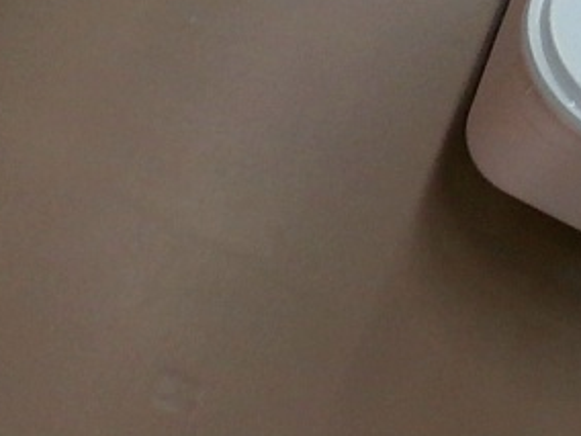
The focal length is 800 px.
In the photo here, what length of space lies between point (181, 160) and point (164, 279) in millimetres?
85

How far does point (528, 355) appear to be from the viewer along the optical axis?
552mm

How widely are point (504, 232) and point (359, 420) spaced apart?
178 millimetres

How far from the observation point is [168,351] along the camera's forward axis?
492 mm

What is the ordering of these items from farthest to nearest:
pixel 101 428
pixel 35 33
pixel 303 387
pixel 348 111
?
1. pixel 348 111
2. pixel 35 33
3. pixel 303 387
4. pixel 101 428

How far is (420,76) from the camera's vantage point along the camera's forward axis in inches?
24.04

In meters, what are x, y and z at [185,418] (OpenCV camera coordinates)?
(-0.065, 0.124, 0.480)

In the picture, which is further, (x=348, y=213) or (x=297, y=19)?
(x=297, y=19)

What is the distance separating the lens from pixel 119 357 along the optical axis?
48.3 cm

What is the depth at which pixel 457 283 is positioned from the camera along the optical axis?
0.557 metres

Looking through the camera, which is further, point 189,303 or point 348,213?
point 348,213

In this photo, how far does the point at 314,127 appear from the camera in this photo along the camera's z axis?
0.574 m

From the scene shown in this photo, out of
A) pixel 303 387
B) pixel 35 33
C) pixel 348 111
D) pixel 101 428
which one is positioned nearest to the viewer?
pixel 101 428

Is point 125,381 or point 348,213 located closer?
point 125,381

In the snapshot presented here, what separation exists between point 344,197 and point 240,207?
75 millimetres

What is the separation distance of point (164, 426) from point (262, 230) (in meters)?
0.146

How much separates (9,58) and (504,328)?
38.6cm

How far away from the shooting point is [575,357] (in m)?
0.560

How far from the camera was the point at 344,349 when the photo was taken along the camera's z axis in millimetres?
521

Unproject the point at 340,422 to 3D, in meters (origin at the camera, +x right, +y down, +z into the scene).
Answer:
(0.032, 0.131, 0.503)

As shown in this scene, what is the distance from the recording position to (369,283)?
54.1 centimetres

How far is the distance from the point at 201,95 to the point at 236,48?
48mm

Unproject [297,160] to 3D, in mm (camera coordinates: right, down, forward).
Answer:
(4, -39, 562)
